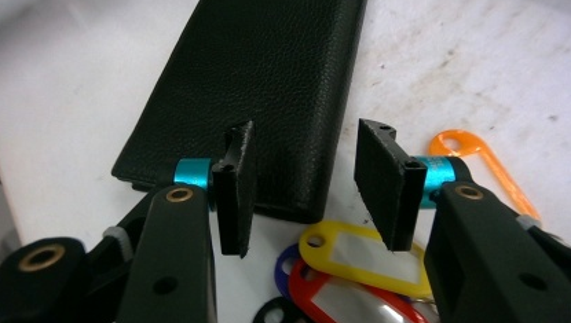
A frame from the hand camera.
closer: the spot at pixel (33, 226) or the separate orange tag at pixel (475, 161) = The separate orange tag at pixel (475, 161)
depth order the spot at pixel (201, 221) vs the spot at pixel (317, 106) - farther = The spot at pixel (317, 106)
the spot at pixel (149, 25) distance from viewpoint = 20 centimetres
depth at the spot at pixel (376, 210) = 9 centimetres
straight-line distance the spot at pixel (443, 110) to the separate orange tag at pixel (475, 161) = 3 centimetres
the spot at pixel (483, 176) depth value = 11 centimetres
